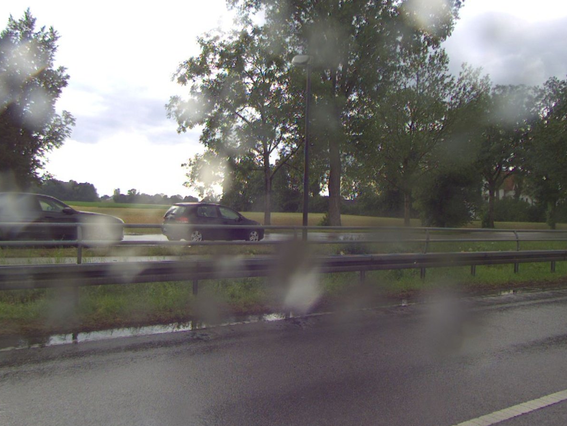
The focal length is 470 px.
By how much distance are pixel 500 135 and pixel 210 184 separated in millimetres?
30169

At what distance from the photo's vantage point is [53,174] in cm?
2945

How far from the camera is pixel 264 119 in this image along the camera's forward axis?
82.6 feet

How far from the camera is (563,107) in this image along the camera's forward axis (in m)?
37.4

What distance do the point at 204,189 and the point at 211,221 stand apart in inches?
769

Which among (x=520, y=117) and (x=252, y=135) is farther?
(x=520, y=117)

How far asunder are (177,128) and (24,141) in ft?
32.2

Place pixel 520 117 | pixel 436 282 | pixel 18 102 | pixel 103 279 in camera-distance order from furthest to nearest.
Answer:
1. pixel 520 117
2. pixel 18 102
3. pixel 436 282
4. pixel 103 279

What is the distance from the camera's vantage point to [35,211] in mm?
12523

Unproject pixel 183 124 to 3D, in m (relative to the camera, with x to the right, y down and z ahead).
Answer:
(-5.86, -4.99, 26.76)

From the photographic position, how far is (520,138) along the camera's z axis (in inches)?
1742

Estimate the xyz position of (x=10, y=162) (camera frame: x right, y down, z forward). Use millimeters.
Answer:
(-17559, -3151, 28058)

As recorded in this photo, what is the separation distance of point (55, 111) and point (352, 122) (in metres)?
19.9

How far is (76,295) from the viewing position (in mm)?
6938

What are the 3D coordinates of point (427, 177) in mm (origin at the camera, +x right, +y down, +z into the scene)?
(11355, -2750, 39191)

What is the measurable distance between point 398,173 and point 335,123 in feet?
34.2

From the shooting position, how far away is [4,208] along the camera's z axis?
12034mm

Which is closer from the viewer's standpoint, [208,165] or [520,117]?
[208,165]

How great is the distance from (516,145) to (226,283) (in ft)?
134

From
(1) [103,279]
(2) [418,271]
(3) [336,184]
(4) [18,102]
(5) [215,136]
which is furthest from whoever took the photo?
(3) [336,184]

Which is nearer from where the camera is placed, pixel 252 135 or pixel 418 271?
pixel 418 271

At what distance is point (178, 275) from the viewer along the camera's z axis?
23.9ft

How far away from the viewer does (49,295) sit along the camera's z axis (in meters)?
7.58
